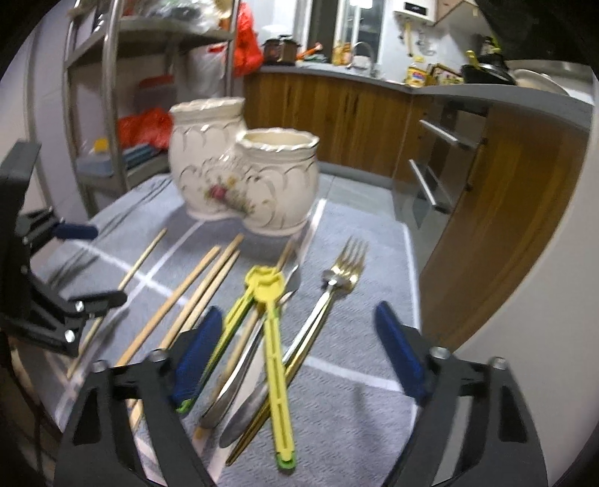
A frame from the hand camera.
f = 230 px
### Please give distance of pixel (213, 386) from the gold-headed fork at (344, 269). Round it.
6 inches.

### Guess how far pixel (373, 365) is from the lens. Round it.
6 inches.

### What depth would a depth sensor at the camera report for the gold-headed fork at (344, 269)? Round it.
8 inches.

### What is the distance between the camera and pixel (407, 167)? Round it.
47 inches.

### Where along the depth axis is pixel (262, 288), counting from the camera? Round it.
7 inches.

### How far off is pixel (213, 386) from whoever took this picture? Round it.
5 inches.

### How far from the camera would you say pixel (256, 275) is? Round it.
8 inches.

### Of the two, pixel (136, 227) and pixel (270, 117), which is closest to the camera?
Pixel (136, 227).

